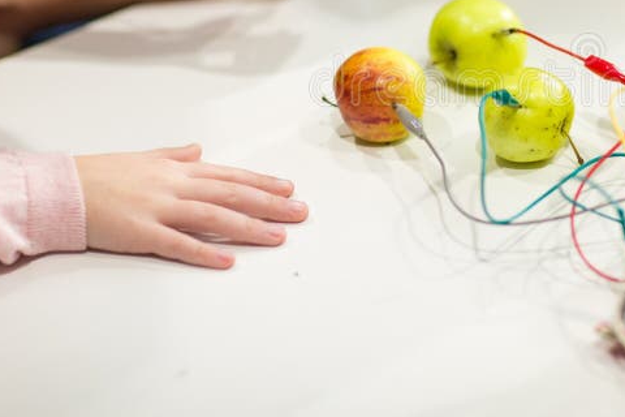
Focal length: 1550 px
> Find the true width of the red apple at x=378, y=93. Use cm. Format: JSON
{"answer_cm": 6.1}
